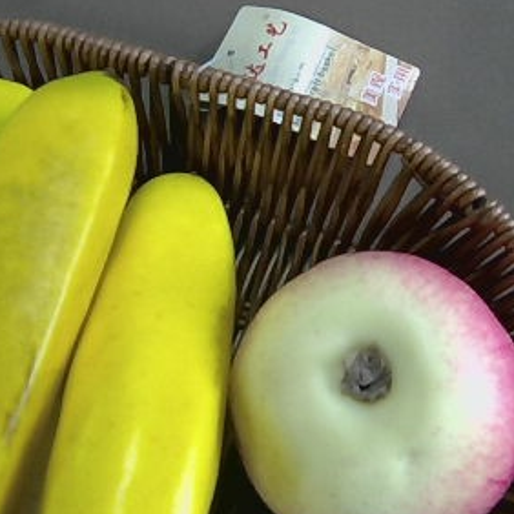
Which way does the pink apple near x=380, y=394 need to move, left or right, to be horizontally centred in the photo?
left
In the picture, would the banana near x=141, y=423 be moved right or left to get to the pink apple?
right
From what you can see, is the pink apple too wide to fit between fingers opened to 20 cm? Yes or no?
No.
